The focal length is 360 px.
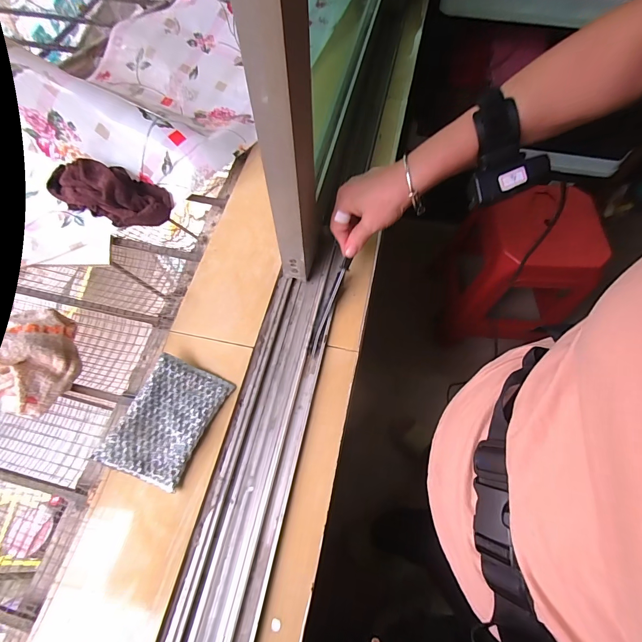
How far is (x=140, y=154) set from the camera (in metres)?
0.534

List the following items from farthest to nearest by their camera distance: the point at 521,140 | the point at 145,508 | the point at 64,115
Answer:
the point at 64,115, the point at 145,508, the point at 521,140

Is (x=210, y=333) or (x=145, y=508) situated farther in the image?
(x=210, y=333)

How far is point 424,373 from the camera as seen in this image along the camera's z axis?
1.459 m

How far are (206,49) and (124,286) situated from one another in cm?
49.2

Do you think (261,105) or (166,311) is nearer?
(261,105)

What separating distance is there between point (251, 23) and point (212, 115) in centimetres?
47.6

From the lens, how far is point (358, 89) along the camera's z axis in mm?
585

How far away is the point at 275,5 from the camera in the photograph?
0.678ft

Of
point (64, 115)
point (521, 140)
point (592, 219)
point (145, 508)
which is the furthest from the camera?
point (592, 219)

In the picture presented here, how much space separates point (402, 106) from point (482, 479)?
604 mm

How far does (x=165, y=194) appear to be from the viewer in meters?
0.548

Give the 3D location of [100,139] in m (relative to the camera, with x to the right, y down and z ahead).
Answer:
(-0.325, -0.268, 0.527)

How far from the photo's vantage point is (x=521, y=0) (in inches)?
33.17

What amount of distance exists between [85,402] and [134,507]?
156 millimetres

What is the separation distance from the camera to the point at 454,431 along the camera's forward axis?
0.343 metres

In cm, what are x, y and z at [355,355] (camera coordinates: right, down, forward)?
(4.2, 4.3, 43.7)

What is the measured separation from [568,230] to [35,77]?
109.5 centimetres

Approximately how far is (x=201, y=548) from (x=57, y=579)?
128 millimetres

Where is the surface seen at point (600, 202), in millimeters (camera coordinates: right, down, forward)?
(1105, -468, 1407)

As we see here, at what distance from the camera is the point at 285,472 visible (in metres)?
0.392

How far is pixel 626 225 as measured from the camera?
1.511 m

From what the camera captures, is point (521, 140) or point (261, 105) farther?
point (521, 140)
